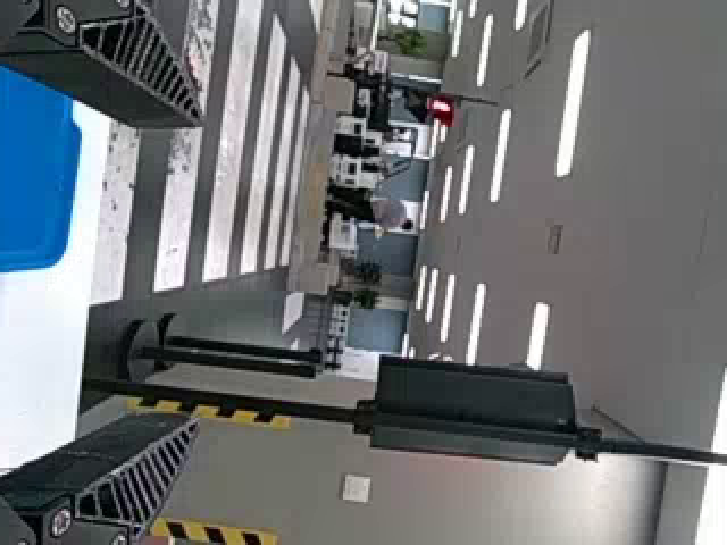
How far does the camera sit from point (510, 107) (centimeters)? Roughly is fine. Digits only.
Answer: 619
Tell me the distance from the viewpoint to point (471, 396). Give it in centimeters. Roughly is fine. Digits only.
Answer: 169
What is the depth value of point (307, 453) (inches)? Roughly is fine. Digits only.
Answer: 92
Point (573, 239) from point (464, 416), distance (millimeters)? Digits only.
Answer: 2601
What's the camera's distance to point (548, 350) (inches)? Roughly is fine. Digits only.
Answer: 159
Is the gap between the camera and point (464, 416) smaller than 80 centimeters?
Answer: no
